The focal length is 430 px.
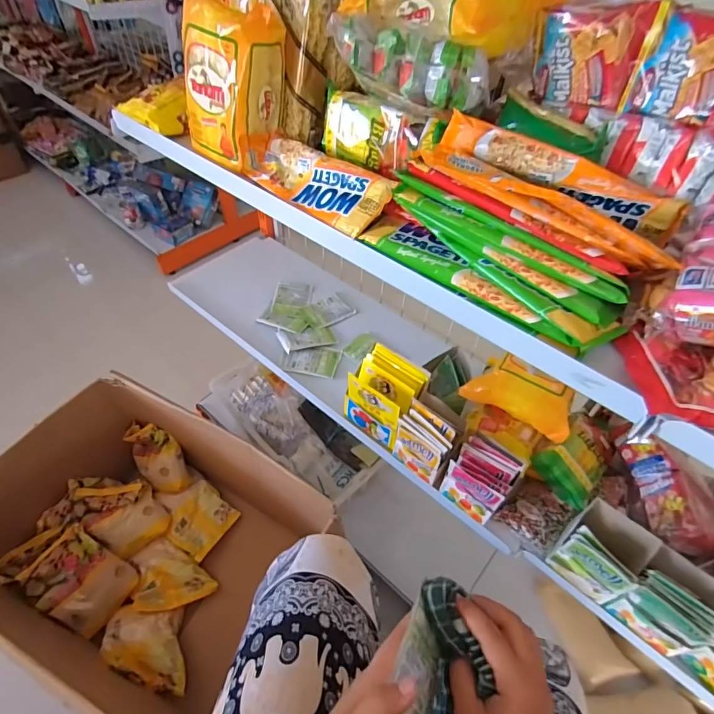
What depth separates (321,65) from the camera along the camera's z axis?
1.859ft

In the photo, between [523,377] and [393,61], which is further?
[523,377]

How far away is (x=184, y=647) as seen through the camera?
0.923 m

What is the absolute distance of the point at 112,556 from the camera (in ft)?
3.022

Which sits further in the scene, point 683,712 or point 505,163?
point 683,712

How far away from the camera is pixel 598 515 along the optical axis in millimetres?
589

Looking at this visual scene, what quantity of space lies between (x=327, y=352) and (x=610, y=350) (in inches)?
20.69

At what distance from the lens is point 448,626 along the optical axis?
0.352 metres

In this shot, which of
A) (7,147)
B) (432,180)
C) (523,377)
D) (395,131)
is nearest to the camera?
(432,180)

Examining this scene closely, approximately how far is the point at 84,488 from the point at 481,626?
36.91 inches

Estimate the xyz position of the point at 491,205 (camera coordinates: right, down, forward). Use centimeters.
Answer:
(13.3, -15.0, 42.8)

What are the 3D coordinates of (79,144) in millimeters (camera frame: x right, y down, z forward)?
(-1341, -1023, 2090)

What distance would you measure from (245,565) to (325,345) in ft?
1.896

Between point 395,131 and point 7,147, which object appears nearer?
point 395,131

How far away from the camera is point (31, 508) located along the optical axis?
89.1 centimetres

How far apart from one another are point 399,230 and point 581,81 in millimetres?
232

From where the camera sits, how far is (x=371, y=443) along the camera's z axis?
738 mm

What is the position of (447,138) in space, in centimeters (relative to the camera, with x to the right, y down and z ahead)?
(9.4, -22.8, 45.1)

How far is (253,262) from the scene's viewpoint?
3.520ft

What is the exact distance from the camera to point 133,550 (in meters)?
0.972

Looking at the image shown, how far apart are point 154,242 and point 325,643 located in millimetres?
1854

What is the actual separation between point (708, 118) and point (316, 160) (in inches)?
15.83

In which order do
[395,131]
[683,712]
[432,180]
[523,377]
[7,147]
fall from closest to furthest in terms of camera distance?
[432,180] → [395,131] → [523,377] → [683,712] → [7,147]
